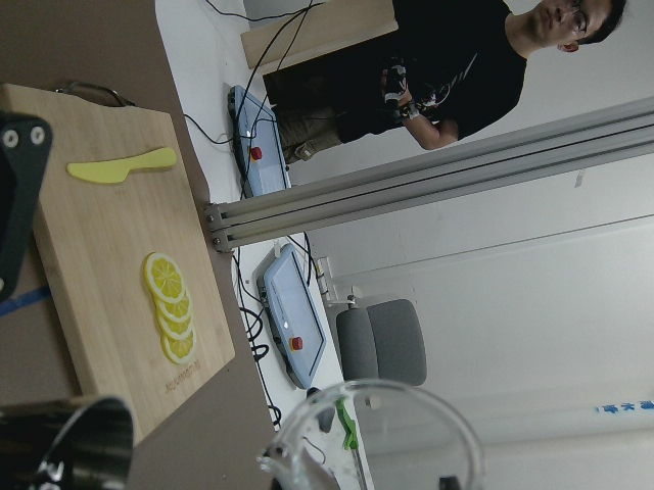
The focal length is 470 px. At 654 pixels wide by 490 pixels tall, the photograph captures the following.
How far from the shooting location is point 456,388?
2.66 meters

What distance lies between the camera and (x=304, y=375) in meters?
1.08

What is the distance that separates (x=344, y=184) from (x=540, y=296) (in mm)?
2160

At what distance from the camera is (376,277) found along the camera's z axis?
2643mm

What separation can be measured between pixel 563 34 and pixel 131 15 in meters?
1.31

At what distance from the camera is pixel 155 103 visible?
1.997 ft

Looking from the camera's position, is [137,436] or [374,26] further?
[374,26]

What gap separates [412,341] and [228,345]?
1875 millimetres

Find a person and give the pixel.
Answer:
(450, 61)

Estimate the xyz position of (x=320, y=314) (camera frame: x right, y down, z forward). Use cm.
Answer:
(-2.3, 20.4, 134.3)

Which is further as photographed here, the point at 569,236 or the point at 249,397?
the point at 569,236

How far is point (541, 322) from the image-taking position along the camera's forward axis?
8.117ft

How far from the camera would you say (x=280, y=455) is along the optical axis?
170mm

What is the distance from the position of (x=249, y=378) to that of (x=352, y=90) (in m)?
1.08

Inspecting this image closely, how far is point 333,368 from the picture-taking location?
1373 millimetres

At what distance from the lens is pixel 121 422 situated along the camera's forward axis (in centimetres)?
13.8

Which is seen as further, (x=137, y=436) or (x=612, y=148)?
(x=612, y=148)

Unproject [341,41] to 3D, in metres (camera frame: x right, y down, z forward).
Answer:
(0.035, -0.518, 1.210)
